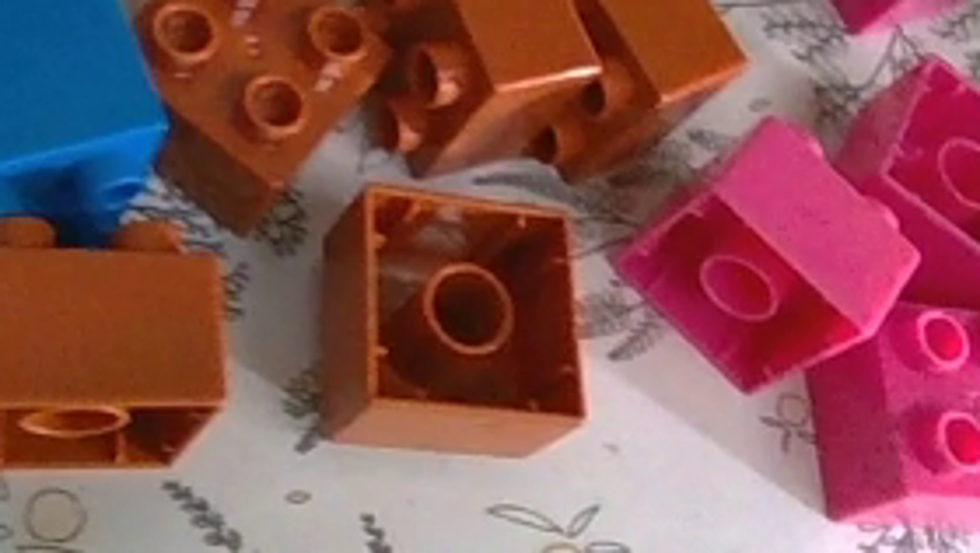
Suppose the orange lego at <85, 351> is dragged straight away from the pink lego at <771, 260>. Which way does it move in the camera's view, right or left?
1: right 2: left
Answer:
2: left
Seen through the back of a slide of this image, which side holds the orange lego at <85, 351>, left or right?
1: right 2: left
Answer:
1: right
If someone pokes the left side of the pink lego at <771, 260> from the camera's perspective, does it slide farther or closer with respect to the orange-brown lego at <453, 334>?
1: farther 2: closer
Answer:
1: farther
